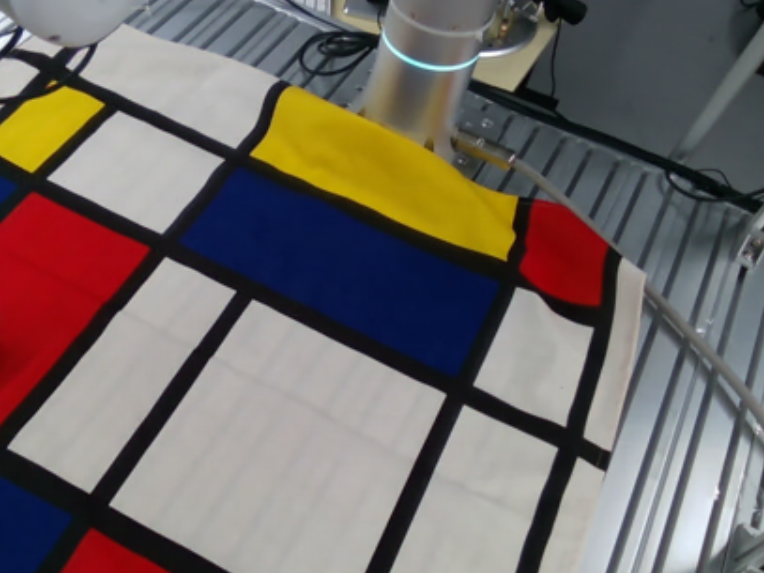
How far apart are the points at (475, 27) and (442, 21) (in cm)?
4.3
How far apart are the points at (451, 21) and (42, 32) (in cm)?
58.3
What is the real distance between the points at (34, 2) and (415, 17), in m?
0.587
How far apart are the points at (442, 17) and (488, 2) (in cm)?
5.5
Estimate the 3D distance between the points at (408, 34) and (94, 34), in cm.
55.1
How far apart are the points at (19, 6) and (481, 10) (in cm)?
61.7
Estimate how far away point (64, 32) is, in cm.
52.2
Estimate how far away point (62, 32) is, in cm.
52.1
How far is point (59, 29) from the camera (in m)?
0.517
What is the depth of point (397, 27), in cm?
100.8
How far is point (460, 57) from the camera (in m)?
1.009
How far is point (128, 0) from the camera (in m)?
0.542
